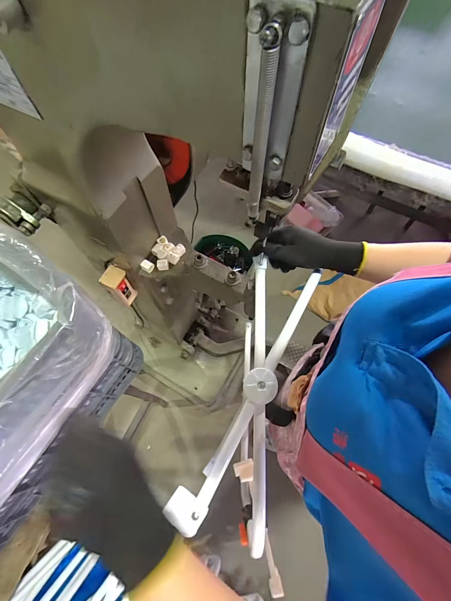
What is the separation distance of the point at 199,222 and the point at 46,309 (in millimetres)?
1488

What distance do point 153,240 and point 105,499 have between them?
517 mm

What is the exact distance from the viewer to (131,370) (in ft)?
2.413

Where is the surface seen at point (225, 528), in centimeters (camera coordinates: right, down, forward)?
(-0.1, 95.7, 120.6)

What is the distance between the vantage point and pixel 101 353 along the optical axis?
533 mm

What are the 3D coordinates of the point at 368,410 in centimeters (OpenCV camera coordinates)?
(10.6, 8.2, 21.5)

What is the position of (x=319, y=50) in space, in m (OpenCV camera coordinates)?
(0.053, -0.142, 0.163)

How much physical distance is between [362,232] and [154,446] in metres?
1.847

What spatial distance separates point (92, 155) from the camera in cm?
38.4

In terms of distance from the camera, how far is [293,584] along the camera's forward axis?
4.970 ft

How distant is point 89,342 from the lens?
47.5 cm

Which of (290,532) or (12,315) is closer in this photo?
(12,315)

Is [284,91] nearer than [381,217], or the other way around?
[284,91]

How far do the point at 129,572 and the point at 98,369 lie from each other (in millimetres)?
362

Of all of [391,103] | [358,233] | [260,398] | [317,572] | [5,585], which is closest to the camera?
[260,398]

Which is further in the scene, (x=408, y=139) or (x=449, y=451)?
(x=408, y=139)

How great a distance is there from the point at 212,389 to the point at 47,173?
1098 millimetres

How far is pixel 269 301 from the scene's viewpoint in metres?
1.831

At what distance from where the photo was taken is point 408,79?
0.943m

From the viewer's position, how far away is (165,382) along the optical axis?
141.3 cm

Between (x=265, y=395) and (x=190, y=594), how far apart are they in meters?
0.209

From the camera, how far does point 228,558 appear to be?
1123 mm

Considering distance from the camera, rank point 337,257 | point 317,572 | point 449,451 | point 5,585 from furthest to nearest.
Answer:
point 317,572, point 5,585, point 337,257, point 449,451
